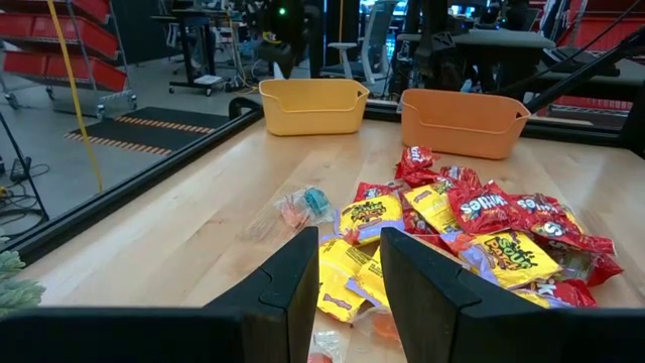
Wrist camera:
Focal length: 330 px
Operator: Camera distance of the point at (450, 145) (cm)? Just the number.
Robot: 55.8
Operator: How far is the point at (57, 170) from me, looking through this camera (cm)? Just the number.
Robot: 233.8
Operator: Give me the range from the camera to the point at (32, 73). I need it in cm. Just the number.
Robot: 315.5
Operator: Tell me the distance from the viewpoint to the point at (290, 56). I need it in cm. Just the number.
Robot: 58.0
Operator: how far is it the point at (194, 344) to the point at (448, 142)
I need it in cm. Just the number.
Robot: 57.3
